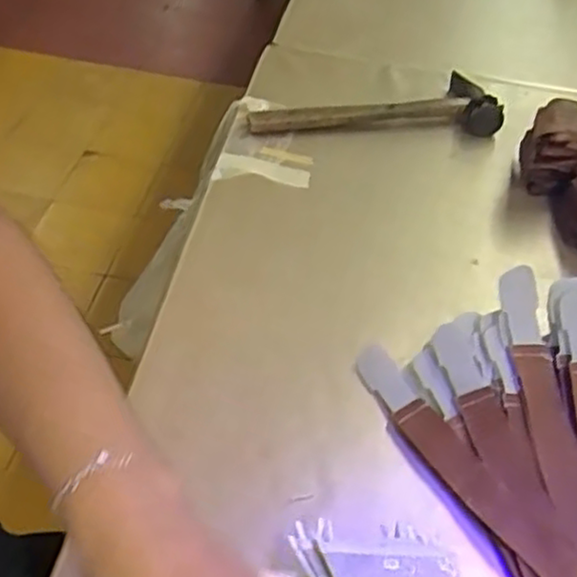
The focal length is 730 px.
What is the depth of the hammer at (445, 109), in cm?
72.1
